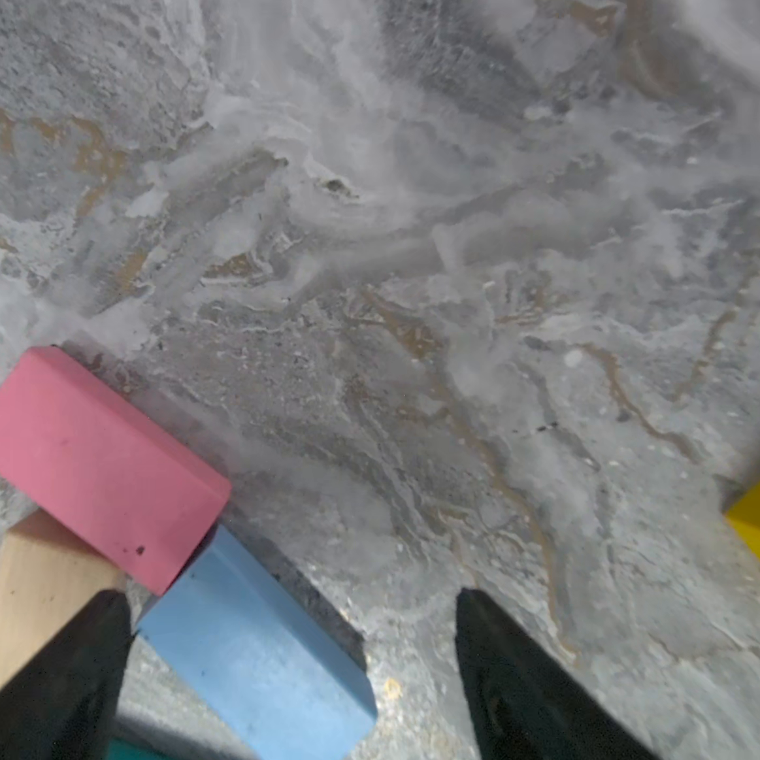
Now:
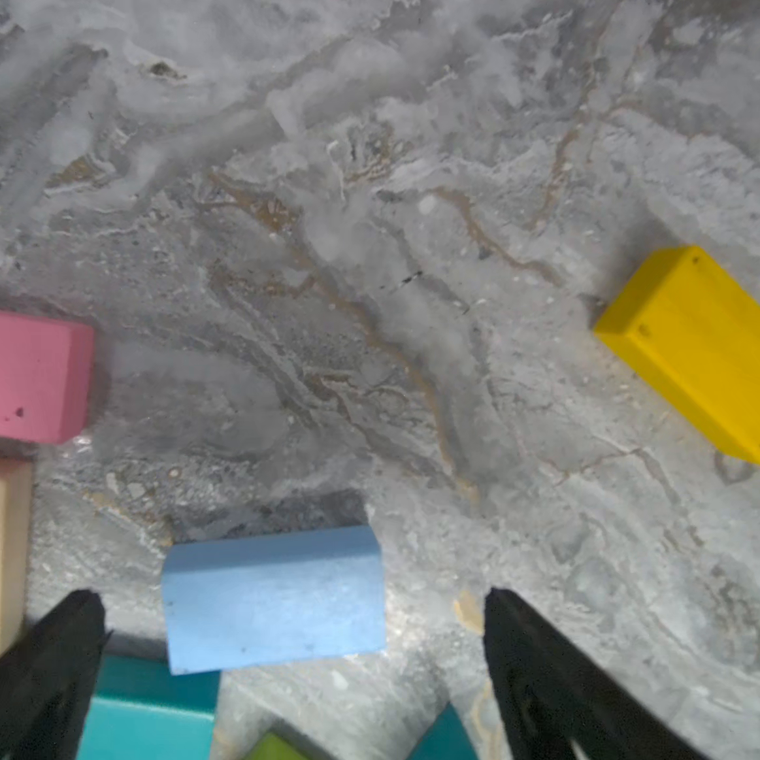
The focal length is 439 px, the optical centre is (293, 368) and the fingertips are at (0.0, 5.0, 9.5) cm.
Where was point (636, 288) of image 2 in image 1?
out of view
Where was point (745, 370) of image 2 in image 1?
out of view
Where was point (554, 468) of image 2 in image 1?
[664, 650]
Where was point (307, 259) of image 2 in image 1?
[444, 390]
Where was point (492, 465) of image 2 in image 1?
[599, 634]
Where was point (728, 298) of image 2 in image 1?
out of view
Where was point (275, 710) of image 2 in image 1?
out of view
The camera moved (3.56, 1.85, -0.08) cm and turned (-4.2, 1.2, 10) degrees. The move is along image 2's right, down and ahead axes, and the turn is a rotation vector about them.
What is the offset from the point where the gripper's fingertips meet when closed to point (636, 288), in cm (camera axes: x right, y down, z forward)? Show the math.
Same point in image 1: out of view, so can't triangulate
Depth by eye ≈ 12.2 cm
Right of the camera = (x − centre x) × depth / focal length = (636 − 293) × 12.2 / 439 = 9.5 cm
Down from the camera = (y − centre y) × depth / focal length = (288 − 368) × 12.2 / 439 = -2.2 cm
From the fingertips = (right, down, depth) − fingertips = (9.5, -2.2, 12.2) − (0.0, 5.0, 9.5) = (9.5, -7.2, 2.7) cm
Between the fingers? no
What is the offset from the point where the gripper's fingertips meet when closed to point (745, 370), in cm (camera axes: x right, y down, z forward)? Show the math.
Same point in image 1: out of view, so can't triangulate
Depth by eye ≈ 12.1 cm
Right of the camera = (x − centre x) × depth / focal length = (745 − 293) × 12.1 / 439 = 12.5 cm
Down from the camera = (y − centre y) × depth / focal length = (370 − 368) × 12.1 / 439 = 0.1 cm
From the fingertips = (right, down, depth) − fingertips = (12.5, 0.1, 12.1) − (0.0, 5.0, 9.5) = (12.5, -4.9, 2.6) cm
Between the fingers? no
